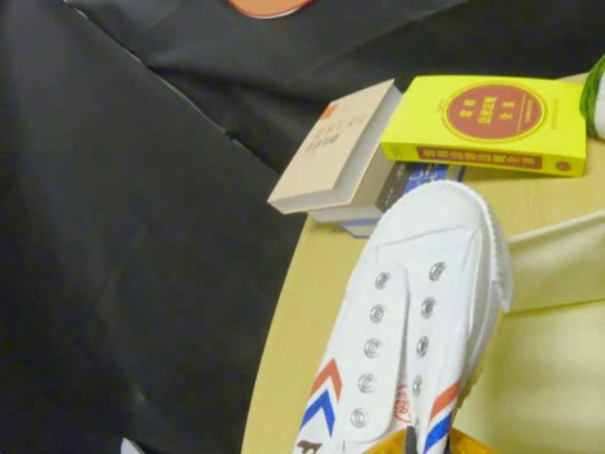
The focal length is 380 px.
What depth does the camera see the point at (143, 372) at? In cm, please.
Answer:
Approximately 77.6 centimeters.
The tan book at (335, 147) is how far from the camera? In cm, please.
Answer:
It's about 56.7 centimeters away.
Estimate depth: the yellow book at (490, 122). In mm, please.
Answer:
Estimated at 422 millimeters.
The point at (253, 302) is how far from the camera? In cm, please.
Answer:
Estimated at 98.1 centimeters.
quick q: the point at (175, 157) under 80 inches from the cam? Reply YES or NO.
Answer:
YES.
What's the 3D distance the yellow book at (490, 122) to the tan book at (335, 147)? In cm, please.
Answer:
I'd say 23.3 centimeters.
